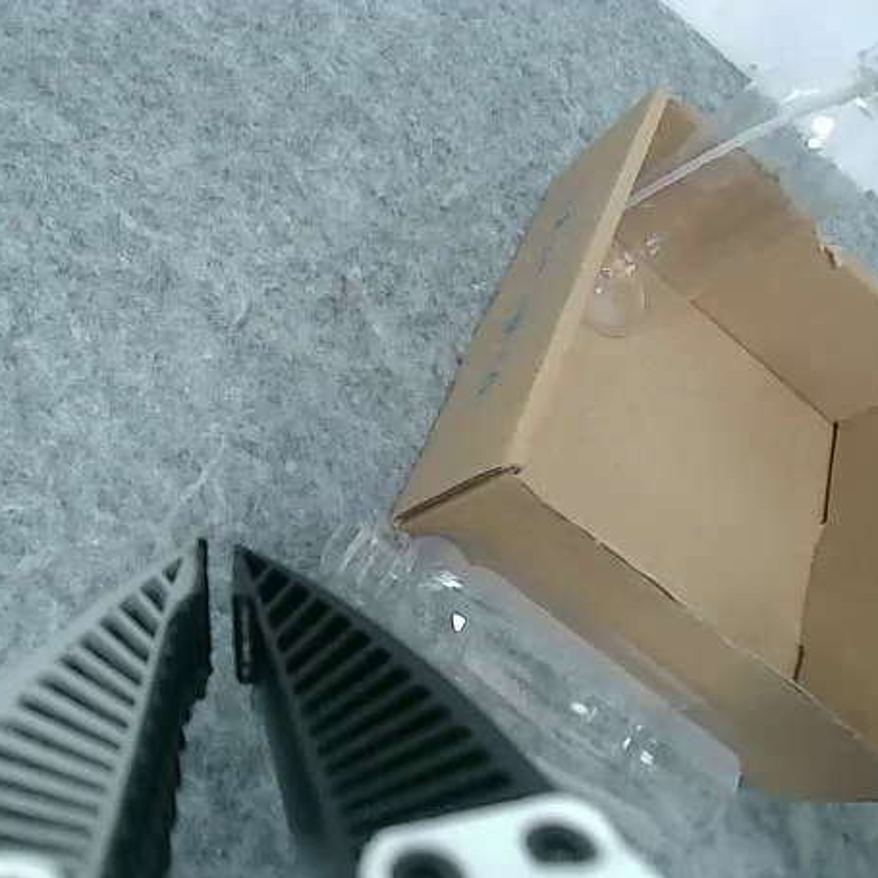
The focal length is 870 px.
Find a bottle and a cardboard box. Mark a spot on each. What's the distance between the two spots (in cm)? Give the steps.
Bottle: at (815, 124), depth ≈ 25.8 cm
Cardboard box: at (705, 487), depth ≈ 31.8 cm
Offset in the image plane ≈ 10.8 cm
Depth offset = 31.8 − 25.8 = 6.0 cm
Total distance = √(offset in the image plane² + depth offset²) = √(10.8² + 6.0²) = 12.4 cm
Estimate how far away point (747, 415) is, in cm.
34.1
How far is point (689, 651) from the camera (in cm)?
22.4
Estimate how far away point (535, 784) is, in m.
0.089
